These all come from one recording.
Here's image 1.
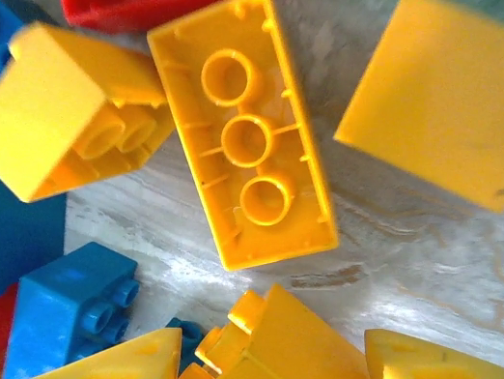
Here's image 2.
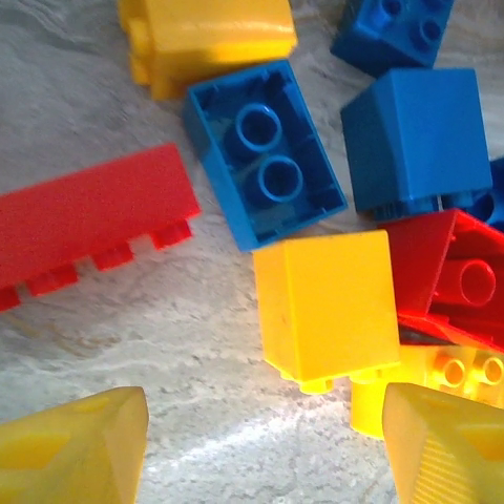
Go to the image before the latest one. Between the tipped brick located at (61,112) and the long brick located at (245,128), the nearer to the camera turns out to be the tipped brick.
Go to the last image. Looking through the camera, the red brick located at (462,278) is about 12.1 cm away.
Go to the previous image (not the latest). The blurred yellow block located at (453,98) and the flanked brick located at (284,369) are 6.6 cm apart.
